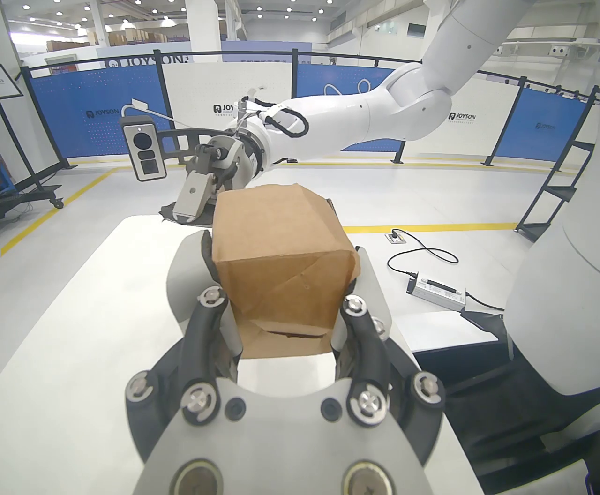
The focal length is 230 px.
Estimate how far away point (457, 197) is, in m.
2.19
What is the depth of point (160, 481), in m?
0.04
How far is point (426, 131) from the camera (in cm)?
37.0
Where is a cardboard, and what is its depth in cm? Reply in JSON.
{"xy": [286, 260], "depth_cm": 10.0}
